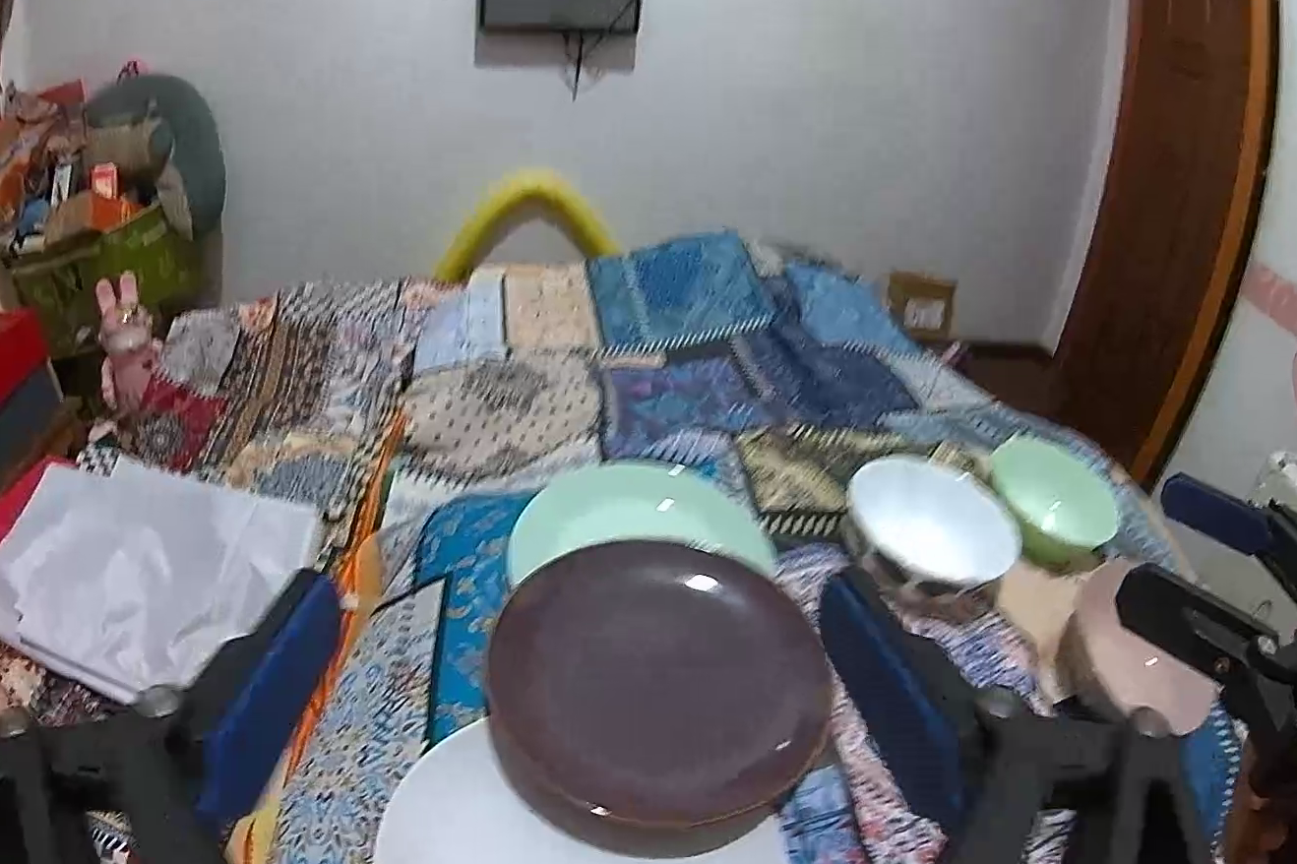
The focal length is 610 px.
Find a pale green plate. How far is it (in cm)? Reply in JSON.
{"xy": [641, 520], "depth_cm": 44.7}
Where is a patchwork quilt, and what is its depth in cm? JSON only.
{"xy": [680, 362], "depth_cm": 80.5}
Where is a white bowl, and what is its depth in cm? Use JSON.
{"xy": [936, 534], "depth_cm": 42.2}
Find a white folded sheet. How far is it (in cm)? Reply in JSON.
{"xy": [139, 579], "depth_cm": 50.0}
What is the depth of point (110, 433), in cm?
73.1
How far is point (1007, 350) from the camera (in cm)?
203.2
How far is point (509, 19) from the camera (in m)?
1.236
